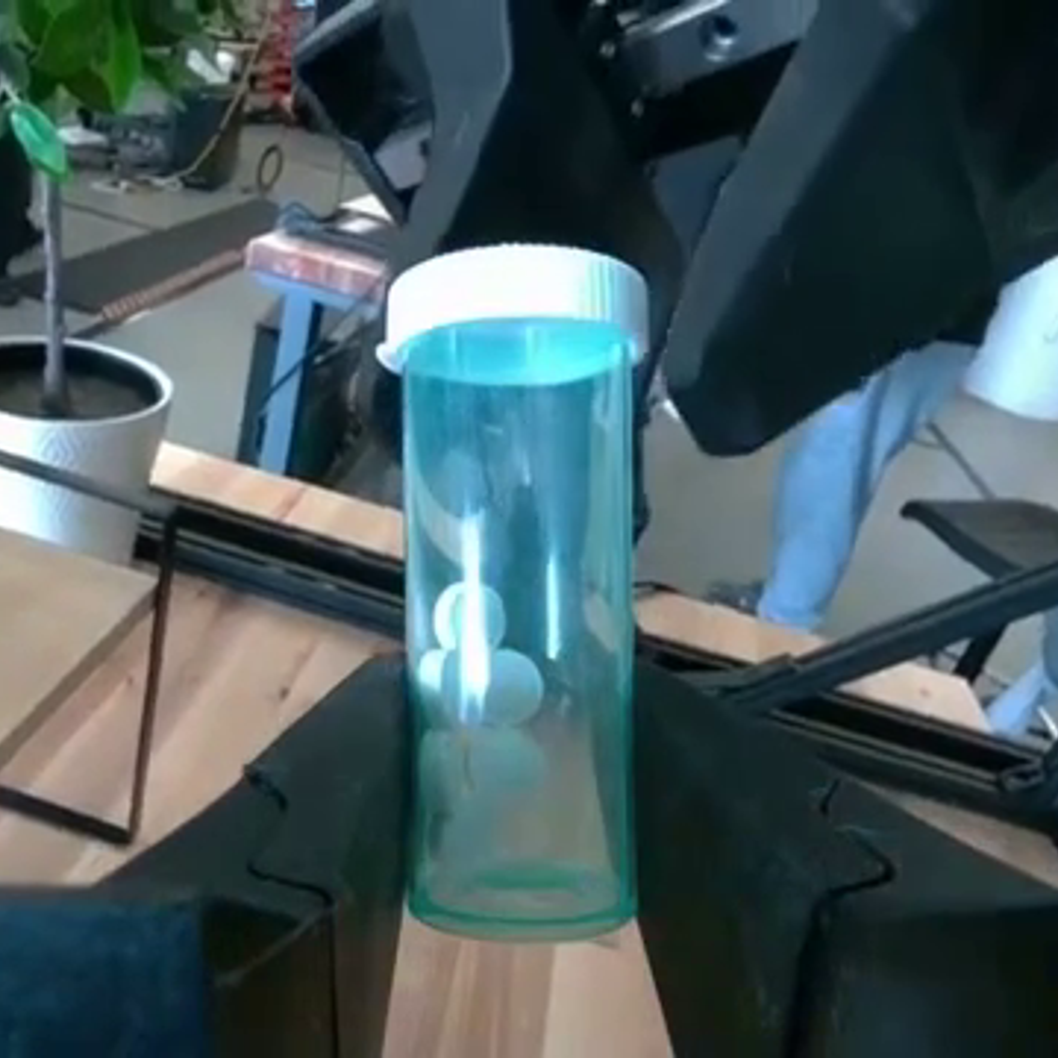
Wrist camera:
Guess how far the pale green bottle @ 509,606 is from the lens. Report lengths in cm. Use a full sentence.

Along the camera's viewing axis, the pale green bottle @ 509,606 is 9.2 centimetres out.

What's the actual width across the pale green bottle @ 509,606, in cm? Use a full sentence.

The physical width of the pale green bottle @ 509,606 comes out to 2.2 centimetres.

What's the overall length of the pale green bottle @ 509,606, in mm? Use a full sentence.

The object referred to as the pale green bottle @ 509,606 is roughly 59 millimetres long.

